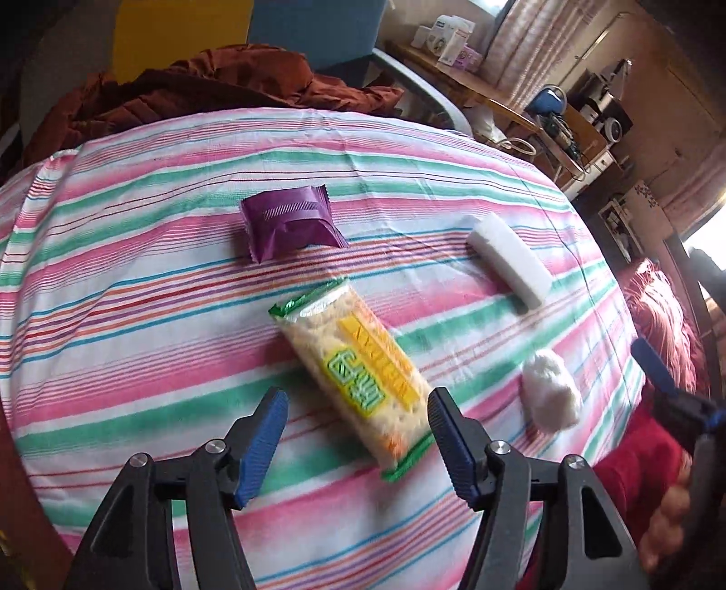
Measured point to point, point (325, 277) and the striped cloth at (136, 272) are 13 cm apart.
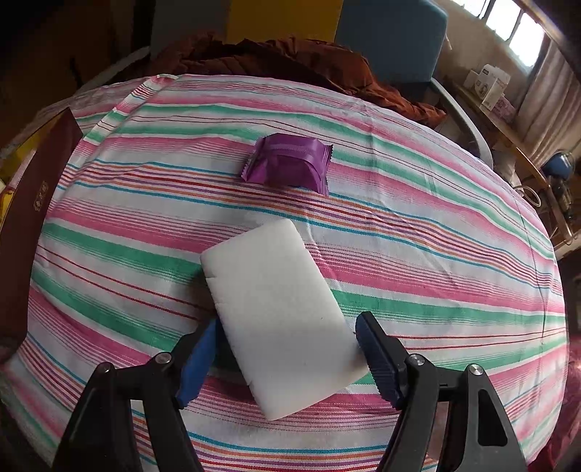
Measured point to point, the white block at (276, 312) and the bed at (436, 254) are 15 cm apart.
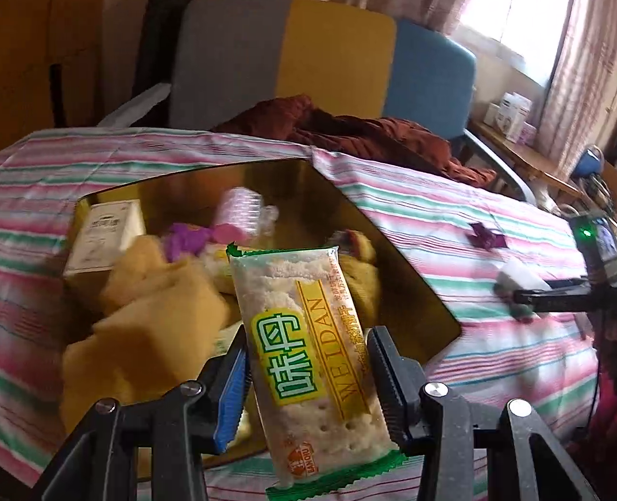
Measured point to point, the white carton at (104, 240) and the cracker packet at (314, 350) are 21 cm apart.
